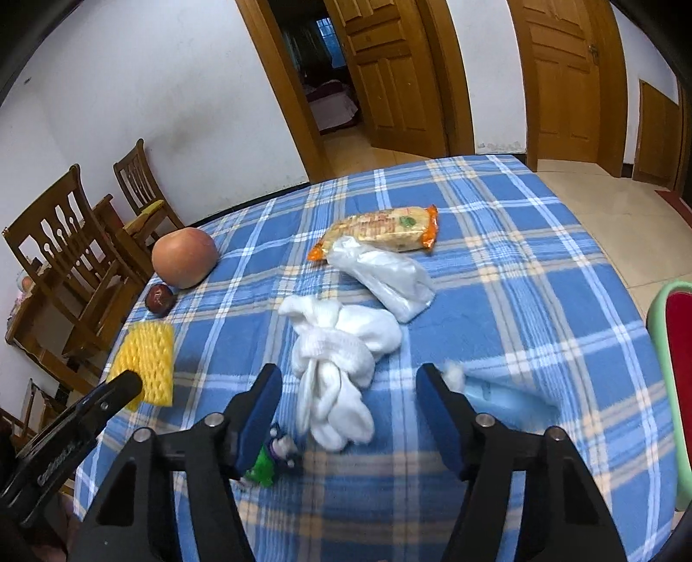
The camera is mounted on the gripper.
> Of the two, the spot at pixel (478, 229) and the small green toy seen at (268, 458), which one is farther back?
the spot at pixel (478, 229)
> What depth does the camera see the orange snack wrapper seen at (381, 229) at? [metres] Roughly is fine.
about 0.19 metres
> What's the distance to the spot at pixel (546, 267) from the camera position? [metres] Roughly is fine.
about 0.15 metres
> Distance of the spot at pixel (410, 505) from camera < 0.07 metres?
nope
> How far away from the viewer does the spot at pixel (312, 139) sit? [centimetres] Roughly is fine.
about 127 centimetres
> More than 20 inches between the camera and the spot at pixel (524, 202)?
nope
